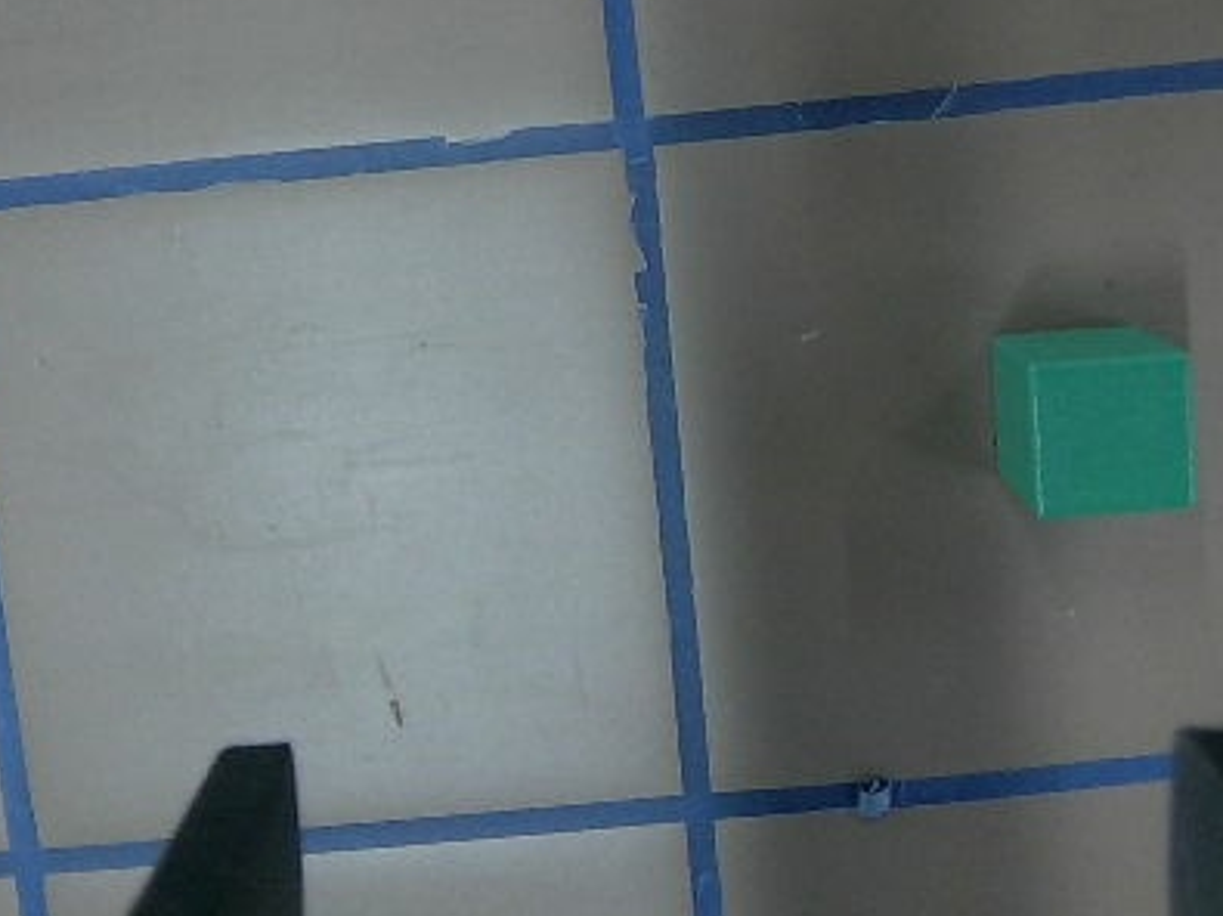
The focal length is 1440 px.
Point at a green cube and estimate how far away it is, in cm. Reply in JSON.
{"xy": [1094, 403], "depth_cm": 43.4}
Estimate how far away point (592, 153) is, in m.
0.477
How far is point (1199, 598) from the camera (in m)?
0.493
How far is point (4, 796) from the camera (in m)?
0.509
